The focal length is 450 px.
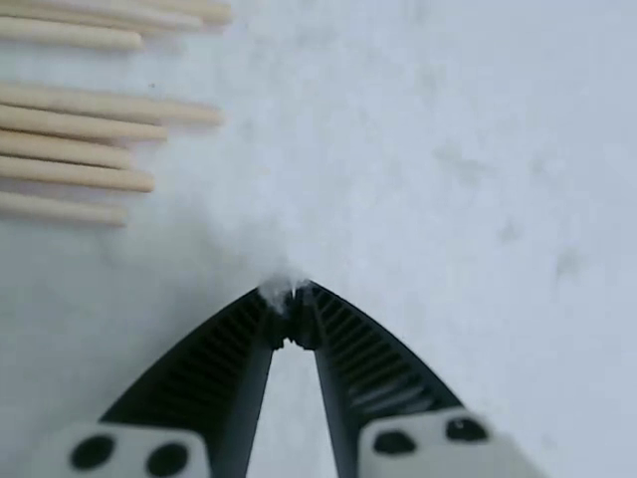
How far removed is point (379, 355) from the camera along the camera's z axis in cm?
10.0

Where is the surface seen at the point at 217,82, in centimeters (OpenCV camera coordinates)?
(-2.8, -4.4, 13.4)

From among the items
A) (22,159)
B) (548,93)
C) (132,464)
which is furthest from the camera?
(548,93)

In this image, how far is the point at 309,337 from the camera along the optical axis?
0.12 meters

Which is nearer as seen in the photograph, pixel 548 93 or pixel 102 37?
pixel 102 37

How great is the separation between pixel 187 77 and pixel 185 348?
0.08 meters

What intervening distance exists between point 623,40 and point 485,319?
0.420 ft

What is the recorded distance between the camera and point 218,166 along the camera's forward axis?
13.4cm

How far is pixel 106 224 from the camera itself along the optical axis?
0.410ft

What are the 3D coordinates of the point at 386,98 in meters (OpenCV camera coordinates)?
(0.024, -0.044, 0.150)

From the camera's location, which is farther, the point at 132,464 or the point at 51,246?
the point at 51,246

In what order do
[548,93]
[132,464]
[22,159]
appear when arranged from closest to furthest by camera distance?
1. [132,464]
2. [22,159]
3. [548,93]

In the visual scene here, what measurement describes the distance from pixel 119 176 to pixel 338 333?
7.2cm

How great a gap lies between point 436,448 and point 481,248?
9.6 cm

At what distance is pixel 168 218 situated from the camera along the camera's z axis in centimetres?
13.0

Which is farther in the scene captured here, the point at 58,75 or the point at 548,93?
the point at 548,93

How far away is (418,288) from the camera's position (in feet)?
0.49

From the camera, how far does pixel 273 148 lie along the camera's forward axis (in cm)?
13.8

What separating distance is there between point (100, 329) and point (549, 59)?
17.9 cm

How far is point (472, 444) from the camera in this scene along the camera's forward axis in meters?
0.08

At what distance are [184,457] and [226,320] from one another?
1.64 inches

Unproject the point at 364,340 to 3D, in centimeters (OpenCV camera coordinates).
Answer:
(1.2, 2.5, 10.5)

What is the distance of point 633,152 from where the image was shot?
18.0 cm
